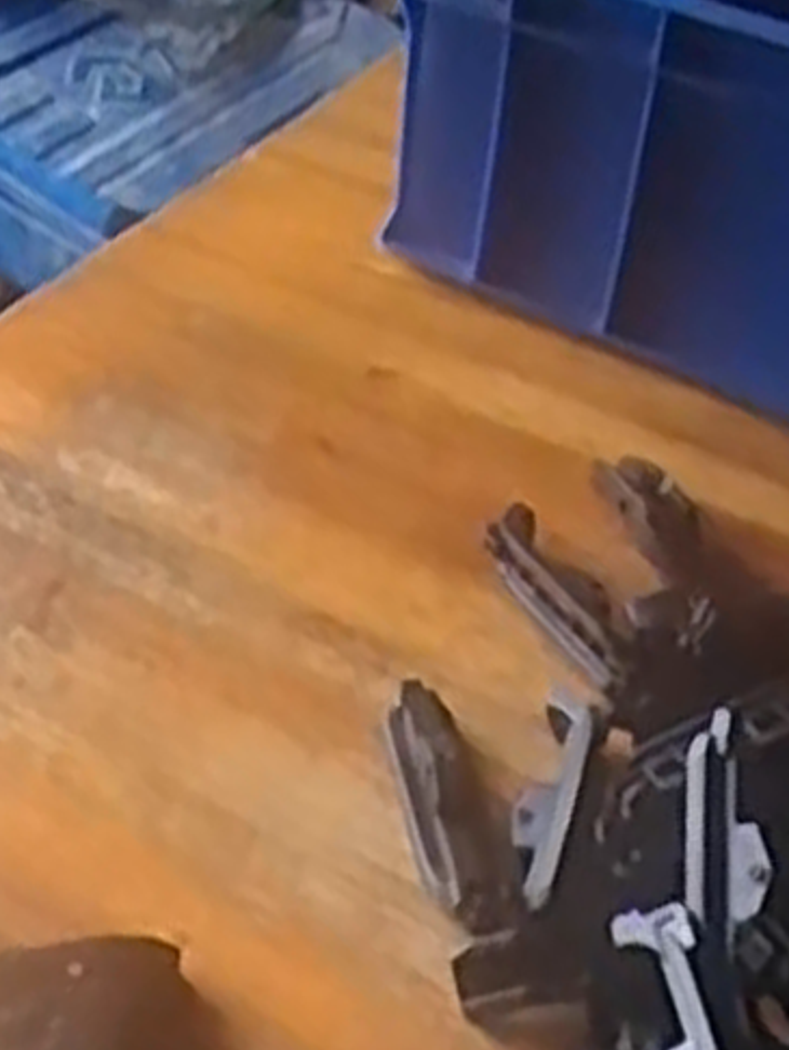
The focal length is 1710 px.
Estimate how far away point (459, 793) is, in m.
0.40
